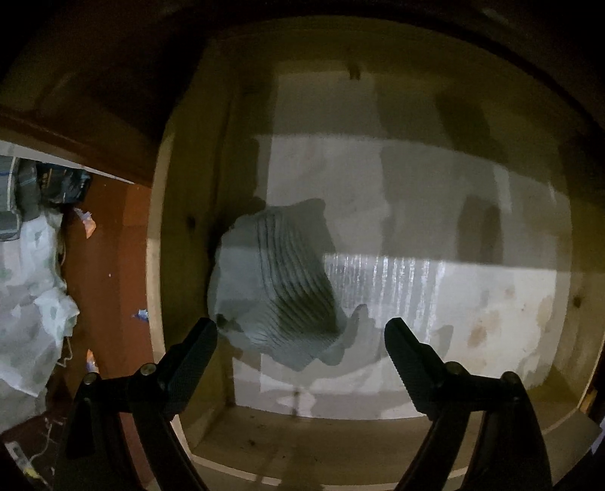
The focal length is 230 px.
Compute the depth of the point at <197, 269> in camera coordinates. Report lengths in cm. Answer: Around 12.4 cm.
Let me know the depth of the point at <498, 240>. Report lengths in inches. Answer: Around 4.9 in.
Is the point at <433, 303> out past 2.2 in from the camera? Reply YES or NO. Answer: YES.
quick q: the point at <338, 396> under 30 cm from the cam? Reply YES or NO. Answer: YES.
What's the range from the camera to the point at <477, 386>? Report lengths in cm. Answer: Around 5.4 cm.
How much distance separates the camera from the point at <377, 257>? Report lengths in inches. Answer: Around 5.4 in.
